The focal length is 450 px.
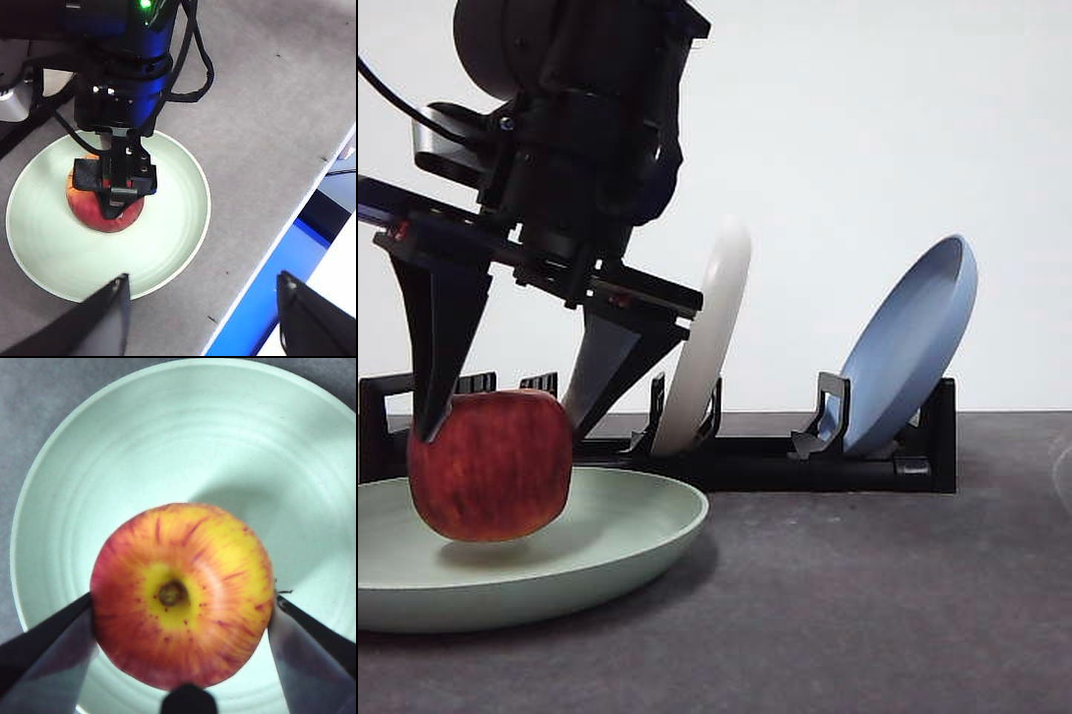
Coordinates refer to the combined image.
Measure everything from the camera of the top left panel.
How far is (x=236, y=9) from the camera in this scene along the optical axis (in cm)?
61.0

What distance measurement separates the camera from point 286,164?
1.604ft

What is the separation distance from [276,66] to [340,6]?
14.2 cm

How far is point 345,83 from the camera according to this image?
1.772ft

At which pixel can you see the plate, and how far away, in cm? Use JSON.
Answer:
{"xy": [166, 235], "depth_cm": 45.0}

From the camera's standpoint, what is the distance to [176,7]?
0.262m

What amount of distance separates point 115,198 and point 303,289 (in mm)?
276

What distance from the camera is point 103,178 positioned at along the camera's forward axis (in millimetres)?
371

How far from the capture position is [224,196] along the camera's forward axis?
1.554 ft

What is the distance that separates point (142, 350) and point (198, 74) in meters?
0.329

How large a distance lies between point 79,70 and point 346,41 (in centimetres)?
40.9

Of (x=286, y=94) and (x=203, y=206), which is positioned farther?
(x=286, y=94)

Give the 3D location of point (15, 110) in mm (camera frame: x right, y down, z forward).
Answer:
(-108, -45, 308)

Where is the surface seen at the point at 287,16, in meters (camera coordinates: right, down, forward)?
(0.146, -0.214, 0.600)

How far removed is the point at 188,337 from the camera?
0.403 m

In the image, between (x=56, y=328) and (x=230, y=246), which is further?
(x=230, y=246)

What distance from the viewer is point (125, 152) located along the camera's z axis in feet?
1.180

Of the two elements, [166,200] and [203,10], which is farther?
[203,10]

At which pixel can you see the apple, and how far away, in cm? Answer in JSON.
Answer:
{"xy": [102, 219], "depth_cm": 40.9}
